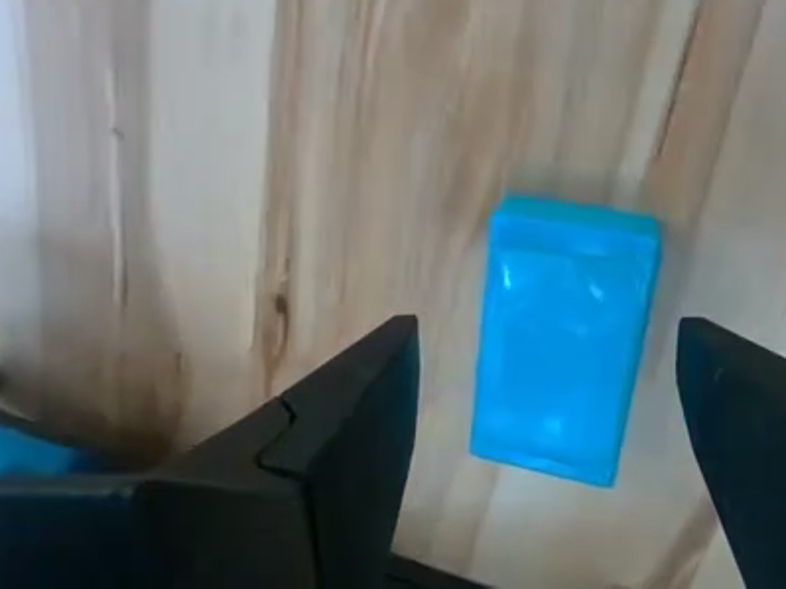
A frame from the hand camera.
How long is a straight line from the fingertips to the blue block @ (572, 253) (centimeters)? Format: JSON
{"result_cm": 3.4}
